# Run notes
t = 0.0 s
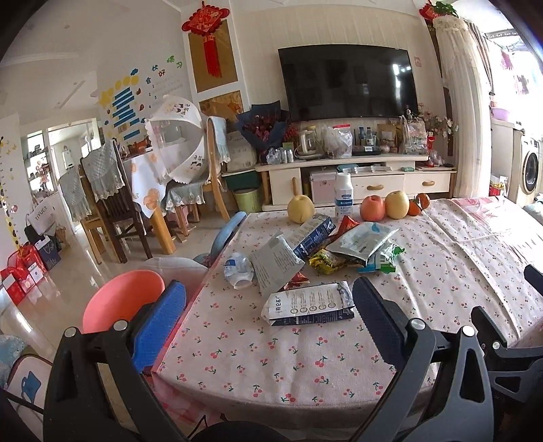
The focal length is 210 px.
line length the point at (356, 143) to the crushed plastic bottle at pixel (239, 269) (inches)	65.3
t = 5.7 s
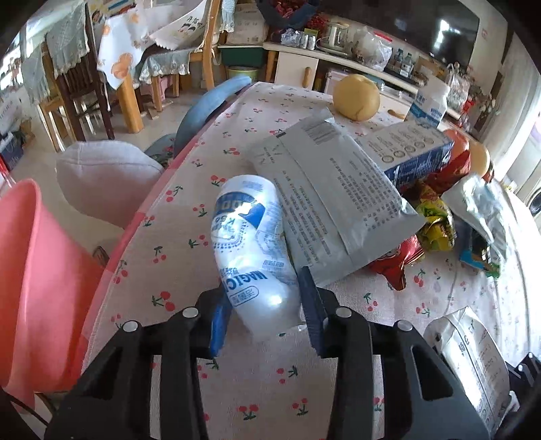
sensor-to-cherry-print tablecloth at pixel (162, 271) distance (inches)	4.9
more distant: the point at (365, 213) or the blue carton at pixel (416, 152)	blue carton at pixel (416, 152)
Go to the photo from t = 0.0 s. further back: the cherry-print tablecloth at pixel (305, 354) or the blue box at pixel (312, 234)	blue box
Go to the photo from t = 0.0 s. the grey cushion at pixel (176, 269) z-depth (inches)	18.9
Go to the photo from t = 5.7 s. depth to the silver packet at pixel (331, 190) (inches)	5.4
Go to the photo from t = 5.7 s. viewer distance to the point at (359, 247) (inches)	4.8
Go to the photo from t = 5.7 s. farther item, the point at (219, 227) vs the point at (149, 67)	point at (149, 67)
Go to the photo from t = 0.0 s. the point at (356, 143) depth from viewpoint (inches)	63.5
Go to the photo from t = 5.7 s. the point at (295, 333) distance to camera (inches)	4.4
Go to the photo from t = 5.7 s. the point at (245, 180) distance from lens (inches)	4.5
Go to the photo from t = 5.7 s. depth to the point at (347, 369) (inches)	1.8
